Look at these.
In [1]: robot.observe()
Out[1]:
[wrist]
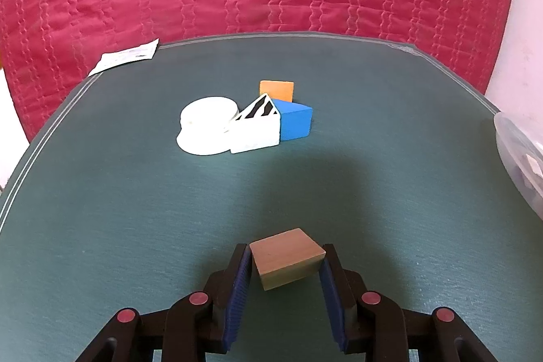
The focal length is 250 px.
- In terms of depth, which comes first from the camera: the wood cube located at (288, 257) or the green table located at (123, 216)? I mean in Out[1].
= wood cube
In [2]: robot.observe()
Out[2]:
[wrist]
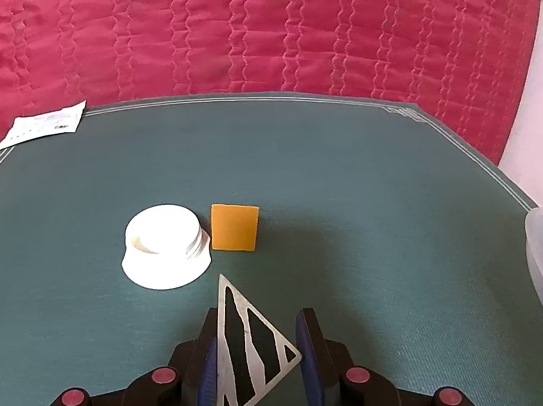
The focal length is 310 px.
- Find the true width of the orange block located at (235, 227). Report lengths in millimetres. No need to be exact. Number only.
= 31
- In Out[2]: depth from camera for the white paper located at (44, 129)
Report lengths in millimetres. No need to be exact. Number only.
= 359
